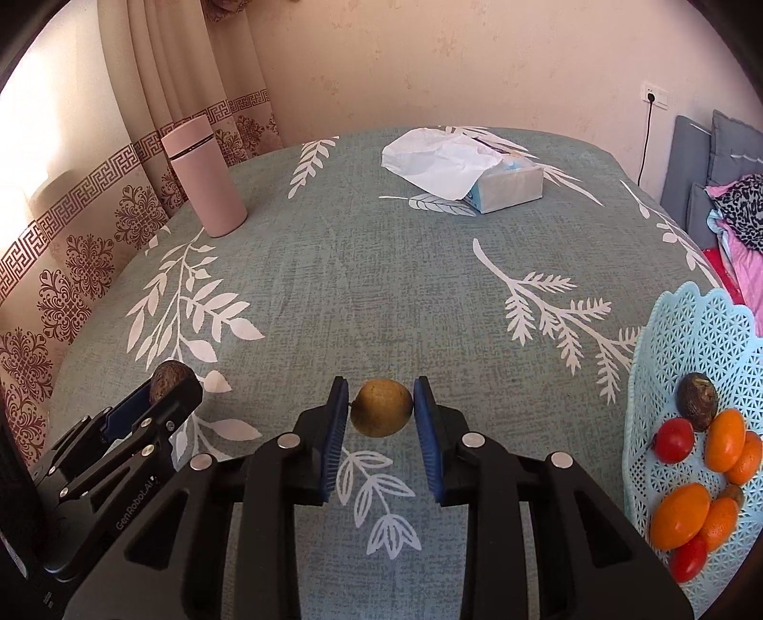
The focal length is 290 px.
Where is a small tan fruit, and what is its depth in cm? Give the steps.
Position in the image: (382, 405)
Edge pixels: (357, 394), (406, 423)
Size in the image = √((406 − 357)² + (423 − 394)²) = 57 px
True size ≈ 2.4 cm
Depth = focal length × true size / size in the image = 290 × 2.4 / 57 = 12.2 cm
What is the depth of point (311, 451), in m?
0.076
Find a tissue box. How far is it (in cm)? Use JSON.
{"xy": [515, 181], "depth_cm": 25.1}
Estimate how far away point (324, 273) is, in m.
0.250
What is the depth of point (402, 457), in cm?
14.5
